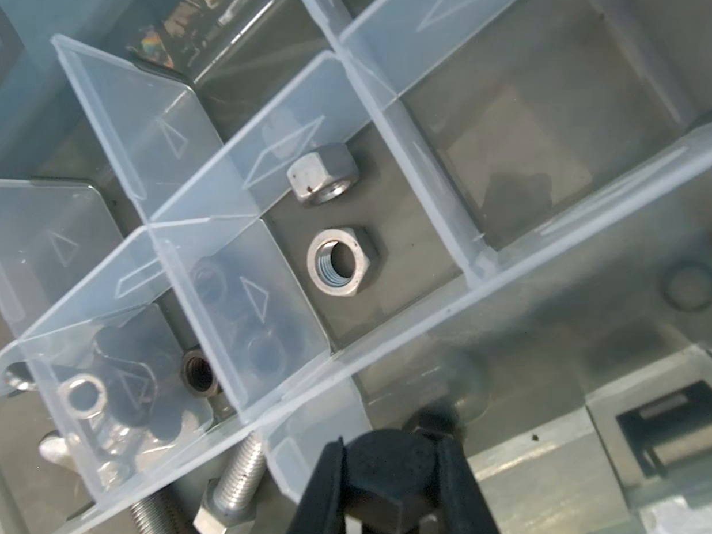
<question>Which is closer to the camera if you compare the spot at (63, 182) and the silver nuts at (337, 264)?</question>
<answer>The silver nuts at (337, 264).</answer>
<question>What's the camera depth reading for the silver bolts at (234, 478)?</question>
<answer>Approximately 17.3 centimetres.</answer>
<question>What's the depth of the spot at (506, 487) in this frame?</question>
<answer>Approximately 13.1 centimetres.</answer>
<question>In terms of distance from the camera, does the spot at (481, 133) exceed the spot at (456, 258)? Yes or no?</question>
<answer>Yes.</answer>
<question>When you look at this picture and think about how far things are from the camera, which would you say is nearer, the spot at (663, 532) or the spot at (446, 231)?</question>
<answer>The spot at (446, 231).</answer>
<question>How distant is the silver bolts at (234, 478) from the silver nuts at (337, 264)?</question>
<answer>Approximately 9.5 centimetres.</answer>
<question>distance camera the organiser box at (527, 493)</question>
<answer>Approximately 12.1 centimetres.</answer>
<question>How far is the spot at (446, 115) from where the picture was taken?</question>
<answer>Approximately 13.4 centimetres.</answer>
